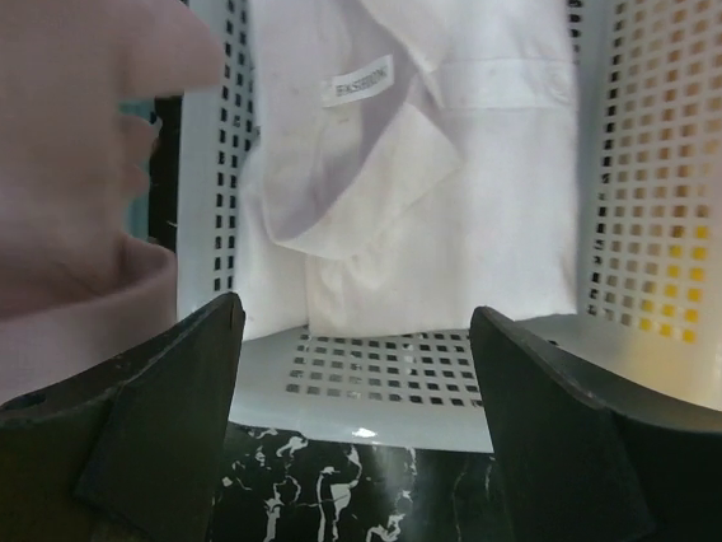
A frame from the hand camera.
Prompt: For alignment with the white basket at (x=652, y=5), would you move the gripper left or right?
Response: right

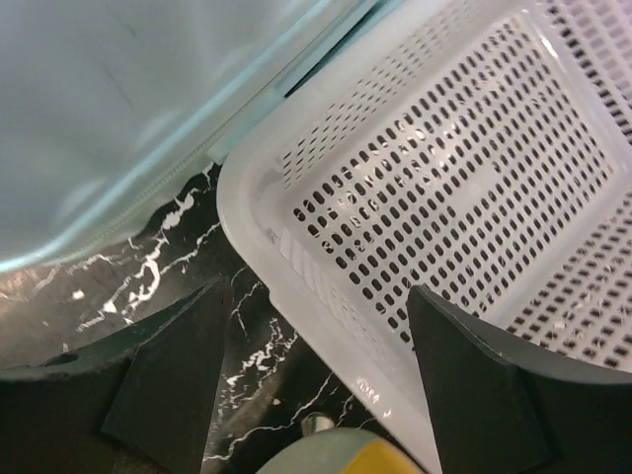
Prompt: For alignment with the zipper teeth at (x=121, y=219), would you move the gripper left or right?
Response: left

